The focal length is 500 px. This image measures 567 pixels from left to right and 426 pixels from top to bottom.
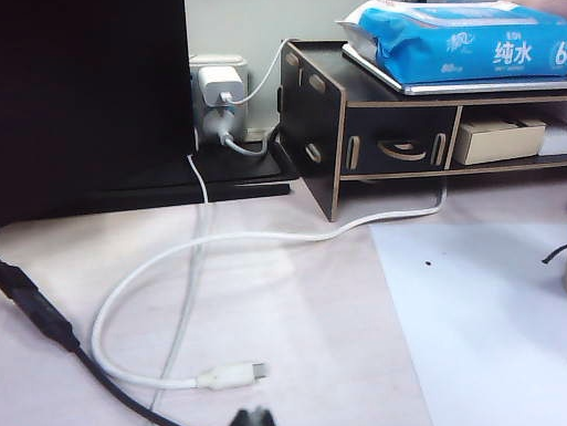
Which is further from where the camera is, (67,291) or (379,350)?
(67,291)

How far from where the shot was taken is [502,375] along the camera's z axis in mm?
298

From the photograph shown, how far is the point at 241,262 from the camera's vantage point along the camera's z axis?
39.7 cm

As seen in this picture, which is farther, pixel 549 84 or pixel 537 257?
pixel 549 84

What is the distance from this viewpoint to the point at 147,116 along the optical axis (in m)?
0.406

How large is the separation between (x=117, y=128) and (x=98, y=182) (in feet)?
0.144

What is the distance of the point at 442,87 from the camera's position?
1.373 ft

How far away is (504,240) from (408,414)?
221 mm

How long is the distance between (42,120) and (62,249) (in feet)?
0.373

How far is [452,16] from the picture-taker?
44.6 centimetres

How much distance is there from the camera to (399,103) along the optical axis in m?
0.410

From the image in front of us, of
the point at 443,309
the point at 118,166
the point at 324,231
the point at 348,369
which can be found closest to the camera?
the point at 348,369

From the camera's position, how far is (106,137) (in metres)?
0.385

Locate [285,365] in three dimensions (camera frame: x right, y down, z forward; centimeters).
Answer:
(0.1, 9.3, 30.3)

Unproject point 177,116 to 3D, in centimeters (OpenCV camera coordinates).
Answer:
(-8.9, -8.1, 42.9)

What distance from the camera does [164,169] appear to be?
0.521 meters

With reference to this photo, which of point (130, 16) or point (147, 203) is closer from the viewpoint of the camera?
point (130, 16)

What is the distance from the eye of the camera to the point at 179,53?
0.407m

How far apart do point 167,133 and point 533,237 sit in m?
0.332

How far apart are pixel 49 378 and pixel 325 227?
9.62 inches

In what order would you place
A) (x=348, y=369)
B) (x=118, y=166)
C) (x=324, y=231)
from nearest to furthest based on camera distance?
(x=348, y=369) → (x=118, y=166) → (x=324, y=231)

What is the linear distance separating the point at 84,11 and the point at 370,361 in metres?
0.288

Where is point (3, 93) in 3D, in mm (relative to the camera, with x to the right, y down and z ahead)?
(-169, -72, 316)
